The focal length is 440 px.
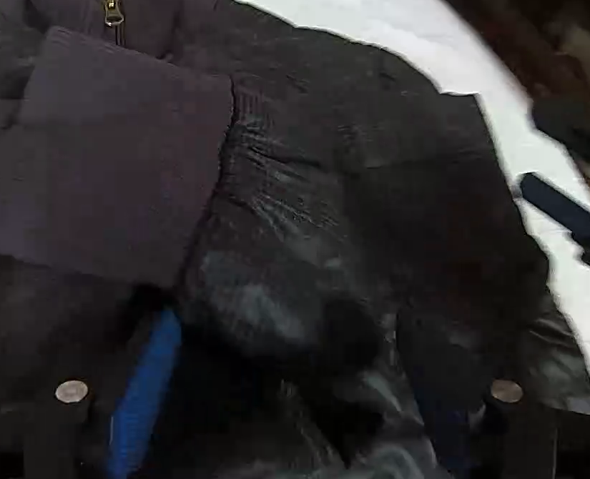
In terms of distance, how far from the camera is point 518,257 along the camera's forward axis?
25.7 centimetres

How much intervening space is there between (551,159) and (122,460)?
21.89 inches

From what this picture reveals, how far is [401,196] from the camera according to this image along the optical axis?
0.804 feet

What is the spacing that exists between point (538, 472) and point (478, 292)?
0.643 feet

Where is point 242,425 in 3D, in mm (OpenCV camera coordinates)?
(-19, 68, 150)

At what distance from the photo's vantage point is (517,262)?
0.256 metres

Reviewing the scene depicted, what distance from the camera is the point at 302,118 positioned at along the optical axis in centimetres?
23.5

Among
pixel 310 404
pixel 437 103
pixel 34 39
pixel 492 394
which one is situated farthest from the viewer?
pixel 437 103

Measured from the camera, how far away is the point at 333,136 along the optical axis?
0.242 m

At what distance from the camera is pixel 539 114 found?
0.542 ft

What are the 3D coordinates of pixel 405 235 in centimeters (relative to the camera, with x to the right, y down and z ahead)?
(5.9, -0.1, 23.3)

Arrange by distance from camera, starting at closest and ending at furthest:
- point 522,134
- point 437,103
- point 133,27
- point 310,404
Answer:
point 310,404
point 133,27
point 437,103
point 522,134

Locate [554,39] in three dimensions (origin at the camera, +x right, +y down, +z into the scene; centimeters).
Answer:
(55.2, -40.3, 73.5)

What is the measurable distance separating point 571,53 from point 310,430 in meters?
0.893

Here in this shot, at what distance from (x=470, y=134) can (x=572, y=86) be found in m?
0.572

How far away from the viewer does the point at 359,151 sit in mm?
246

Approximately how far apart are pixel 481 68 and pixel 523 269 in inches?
14.35

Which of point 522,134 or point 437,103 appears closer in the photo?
point 437,103

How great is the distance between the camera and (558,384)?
24.2 cm

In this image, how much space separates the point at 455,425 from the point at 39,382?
108 millimetres

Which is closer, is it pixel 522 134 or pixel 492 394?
pixel 492 394

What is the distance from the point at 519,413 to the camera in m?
0.069

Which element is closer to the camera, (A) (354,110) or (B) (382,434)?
(B) (382,434)
